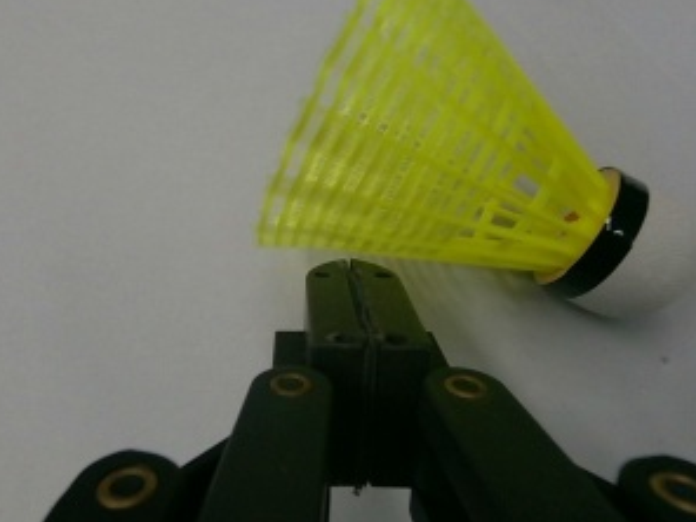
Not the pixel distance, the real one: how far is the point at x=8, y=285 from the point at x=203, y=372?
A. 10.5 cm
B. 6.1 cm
B.

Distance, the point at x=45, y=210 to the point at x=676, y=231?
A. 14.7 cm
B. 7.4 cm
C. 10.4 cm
A.

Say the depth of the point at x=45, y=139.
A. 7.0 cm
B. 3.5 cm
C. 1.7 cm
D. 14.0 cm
D.

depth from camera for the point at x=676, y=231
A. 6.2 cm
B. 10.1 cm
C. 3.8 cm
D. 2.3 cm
B.

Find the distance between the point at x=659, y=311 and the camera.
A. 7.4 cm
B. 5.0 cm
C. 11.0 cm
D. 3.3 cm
C.

